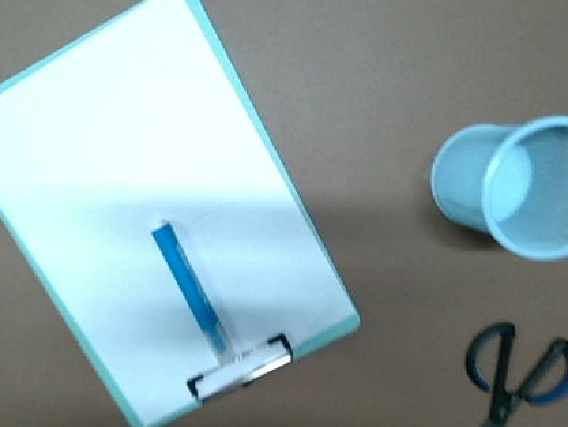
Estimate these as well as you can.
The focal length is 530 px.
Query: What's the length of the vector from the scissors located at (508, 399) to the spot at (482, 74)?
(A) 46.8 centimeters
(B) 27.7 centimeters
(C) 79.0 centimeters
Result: B
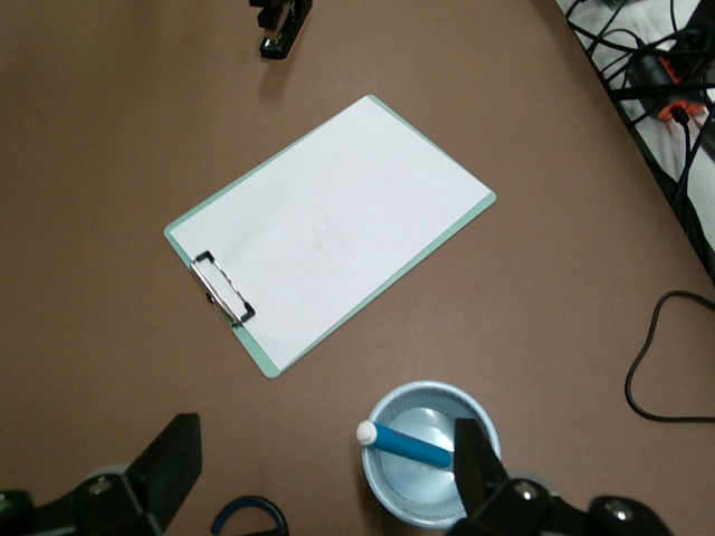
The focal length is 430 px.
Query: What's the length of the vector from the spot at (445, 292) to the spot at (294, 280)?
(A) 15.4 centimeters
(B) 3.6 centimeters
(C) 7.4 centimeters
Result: A
